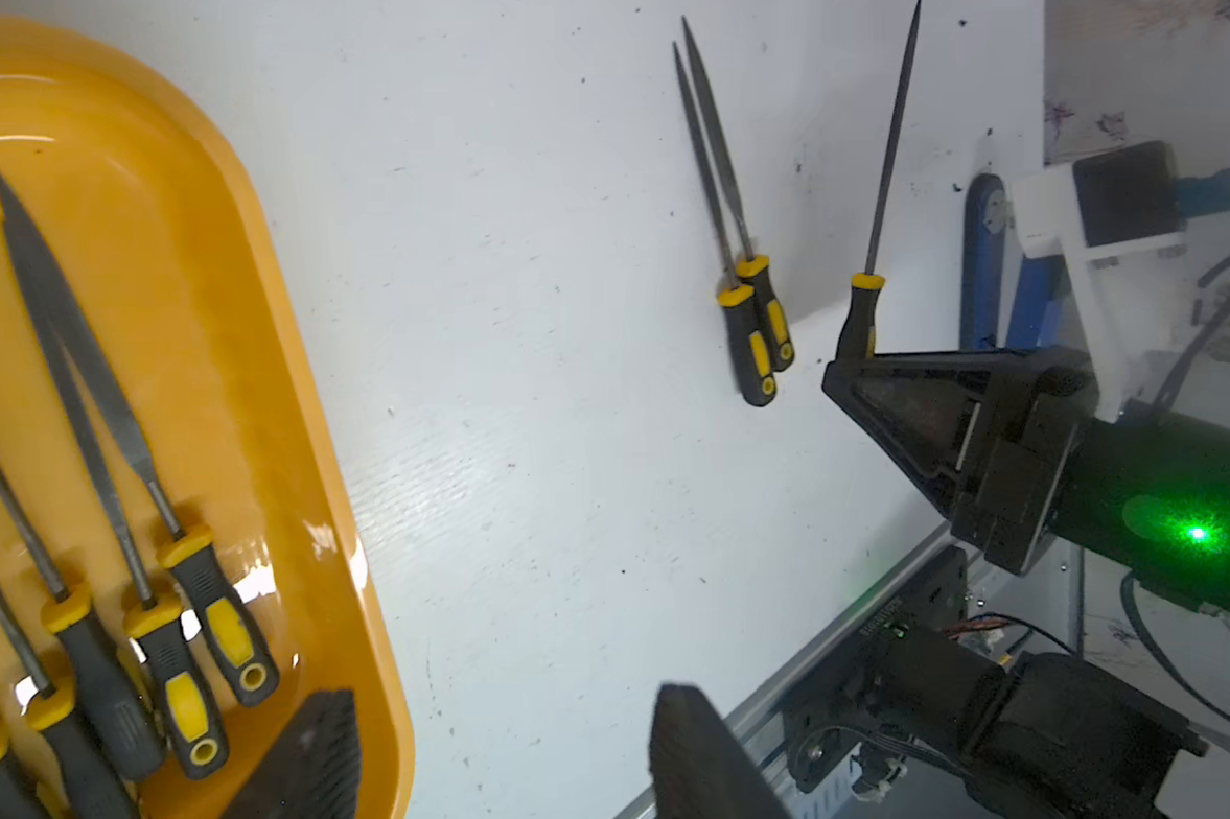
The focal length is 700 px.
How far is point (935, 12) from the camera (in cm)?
43.0
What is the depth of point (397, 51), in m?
0.254
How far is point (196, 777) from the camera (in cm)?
23.4
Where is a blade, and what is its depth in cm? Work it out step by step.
Location: (700, 77)
Edge pixels: (682, 20), (749, 258)
Apparent span = √((749 - 682)² + (258 - 20)²) = 247 px
Actual span ≈ 11.4 cm
Distance from the camera = focal length × actual span / apparent span = 700 × 11.4 / 247 = 32.3 cm
